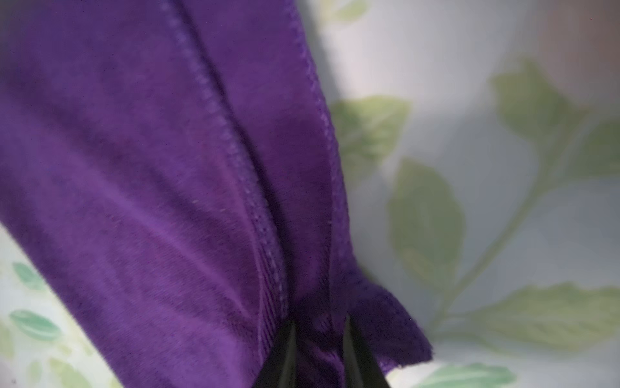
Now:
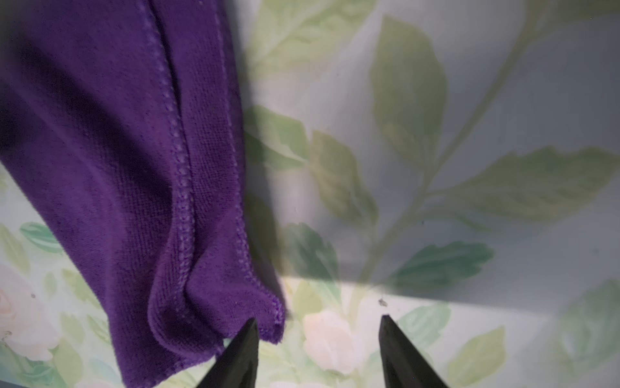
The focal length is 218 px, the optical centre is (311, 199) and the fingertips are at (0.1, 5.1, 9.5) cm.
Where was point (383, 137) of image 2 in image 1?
[402, 261]
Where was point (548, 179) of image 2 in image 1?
[569, 311]
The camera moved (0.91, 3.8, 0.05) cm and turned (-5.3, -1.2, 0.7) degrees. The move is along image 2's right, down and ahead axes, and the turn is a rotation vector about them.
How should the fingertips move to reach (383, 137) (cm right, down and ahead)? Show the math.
Same point in image 1: (402, 261)
Lens distortion: small, but non-square pixels can throw off triangulation
Estimated depth ≈ 8.8 cm
Right of the camera = (x - centre x) × depth / focal length = (383 - 311) × 8.8 / 218 = 2.9 cm
Down from the camera = (y - centre y) × depth / focal length = (137 - 199) × 8.8 / 218 = -2.5 cm
From the fingertips = (right, down, depth) - fingertips = (2.9, -2.5, 8.8) - (0.1, 5.1, 9.5) = (2.8, -7.6, -0.7) cm
Would closing now pinch that exact spot? no
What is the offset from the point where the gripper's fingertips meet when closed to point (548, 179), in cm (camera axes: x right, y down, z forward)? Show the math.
Same point in image 1: (569, 311)
Lens distortion: small
With the camera's turn undone = (569, 311) rotated by (5.3, 1.2, -0.7) degrees = (570, 286)
Disparity in y = 286 - 179 = 107 px
Pixels from centre = 286 - 199 = 87 px
Depth = (focal length × move down - pixels from centre × move ahead) / disparity = (218 × 3.8 - 87 × 0.05) / 107 = (828.4 - 4.35) / 107 = 824.05 / 107 = 7.7 cm
Right of the camera = (x - centre x) × depth / focal length = (548 - 311) × 7.7 / 218 = 8.4 cm
Down from the camera = (y - centre y) × depth / focal length = (179 - 199) × 7.7 / 218 = -0.7 cm
From the fingertips = (right, down, depth) - fingertips = (8.4, -0.7, 7.7) - (0.1, 5.1, 9.5) = (8.3, -5.8, -1.8) cm
Would closing now pinch that exact spot? no
